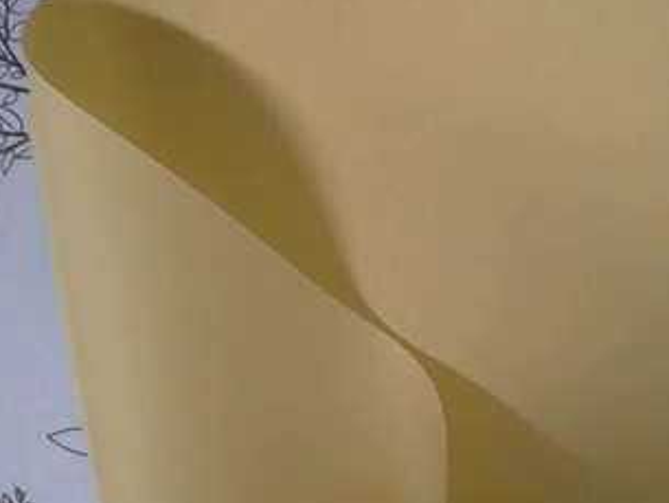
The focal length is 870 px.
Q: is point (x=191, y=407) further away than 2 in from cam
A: yes
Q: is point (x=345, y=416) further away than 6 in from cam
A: no
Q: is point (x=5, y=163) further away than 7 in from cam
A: no
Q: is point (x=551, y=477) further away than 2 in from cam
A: yes
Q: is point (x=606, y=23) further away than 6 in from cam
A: no
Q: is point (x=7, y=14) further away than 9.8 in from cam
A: no
